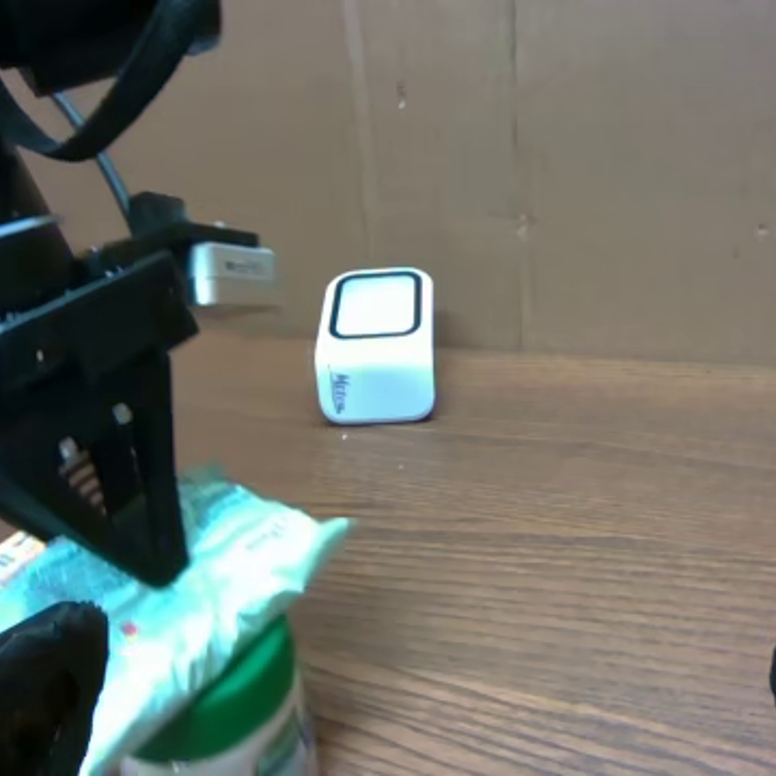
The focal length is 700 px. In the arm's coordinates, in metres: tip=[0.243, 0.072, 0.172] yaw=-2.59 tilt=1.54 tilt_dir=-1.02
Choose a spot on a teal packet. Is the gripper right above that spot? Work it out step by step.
Teal packet: pixel (259, 542)
Spot straight below the gripper: below the picture
Error right in the picture ~ -0.070 m
Error up in the picture ~ 0.126 m
Picture right, in the arm's axes = (cos(yaw), sin(yaw)) = (cos(-2.59), sin(-2.59)) = (-0.852, -0.524)
Picture up, in the arm's axes = (-sin(yaw), cos(yaw)) = (0.524, -0.852)
Move = error right * picture right + error up * picture up = -0.070 * (-0.852, -0.524) + 0.126 * (0.524, -0.852) = (0.126, -0.071) m
Goal = tip + move = (0.243, 0.072) + (0.126, -0.071) = (0.369, 0.001) m
Distance to move = sqrt(0.126**2 + (-0.071)**2) = 0.145 m
Lined up (within 0.02 m)? 0.145 >= 0.02, so no
